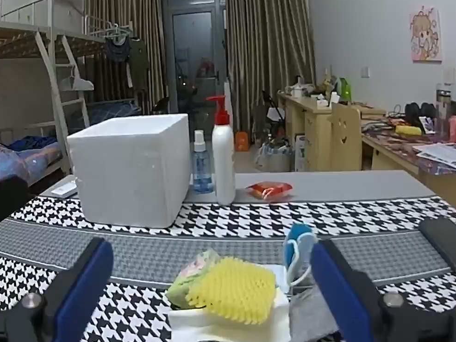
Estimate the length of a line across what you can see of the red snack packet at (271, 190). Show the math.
Physical size: about 8.3 cm
Edge pixels: (247, 190), (289, 190)
Apparent size = 289 - 247 = 42 px
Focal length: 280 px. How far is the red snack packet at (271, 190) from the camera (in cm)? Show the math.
Distance = focal length * physical size / apparent size = 280 * 8.3 / 42 = 55.3 cm
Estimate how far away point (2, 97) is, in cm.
226.5
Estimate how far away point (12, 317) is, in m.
0.060
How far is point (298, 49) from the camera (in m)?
3.564
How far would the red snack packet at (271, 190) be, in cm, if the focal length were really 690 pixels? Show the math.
Distance = focal length * physical size / apparent size = 690 * 8.3 / 42 = 136.4 cm
